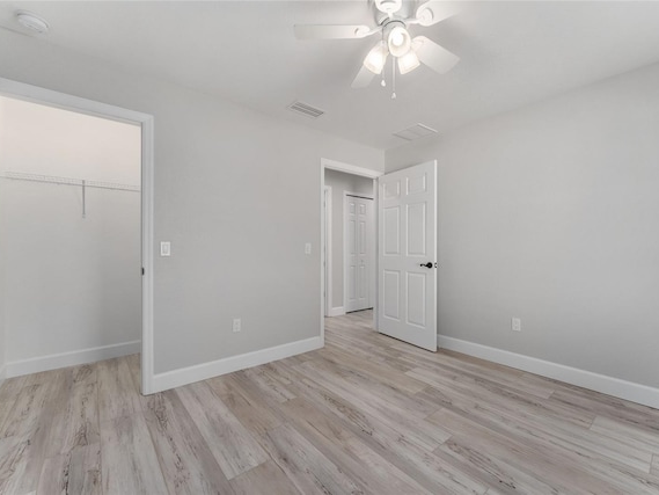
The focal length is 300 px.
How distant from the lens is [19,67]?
1.96m

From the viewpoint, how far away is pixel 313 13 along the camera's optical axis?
1.70m

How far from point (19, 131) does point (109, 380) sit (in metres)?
2.32

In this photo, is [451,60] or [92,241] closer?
[451,60]

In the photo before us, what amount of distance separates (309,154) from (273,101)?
0.72 m

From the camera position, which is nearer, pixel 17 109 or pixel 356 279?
pixel 17 109

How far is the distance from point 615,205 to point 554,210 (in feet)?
1.30

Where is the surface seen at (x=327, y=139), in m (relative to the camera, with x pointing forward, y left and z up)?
(3.48, 0.02, 1.25)

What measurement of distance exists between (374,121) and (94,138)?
9.21ft

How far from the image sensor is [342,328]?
420 centimetres

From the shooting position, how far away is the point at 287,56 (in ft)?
6.87

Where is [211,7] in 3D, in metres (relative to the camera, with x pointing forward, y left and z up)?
(1.69, 0.65, 1.32)

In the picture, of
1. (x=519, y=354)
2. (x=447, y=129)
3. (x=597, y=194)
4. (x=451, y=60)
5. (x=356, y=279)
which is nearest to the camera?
(x=451, y=60)

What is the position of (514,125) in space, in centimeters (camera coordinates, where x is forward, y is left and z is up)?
(277, -176, 115)

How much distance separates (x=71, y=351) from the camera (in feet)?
9.63

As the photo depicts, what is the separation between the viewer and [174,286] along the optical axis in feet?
8.26

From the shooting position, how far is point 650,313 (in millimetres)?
2065

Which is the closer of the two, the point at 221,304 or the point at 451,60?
the point at 451,60

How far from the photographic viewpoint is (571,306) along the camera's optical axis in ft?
7.99

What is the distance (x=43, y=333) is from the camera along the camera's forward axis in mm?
2823

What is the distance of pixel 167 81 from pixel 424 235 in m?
2.78

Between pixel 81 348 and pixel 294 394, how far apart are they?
2215 mm

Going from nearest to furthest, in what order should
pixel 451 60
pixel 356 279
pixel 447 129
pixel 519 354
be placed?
pixel 451 60 < pixel 519 354 < pixel 447 129 < pixel 356 279
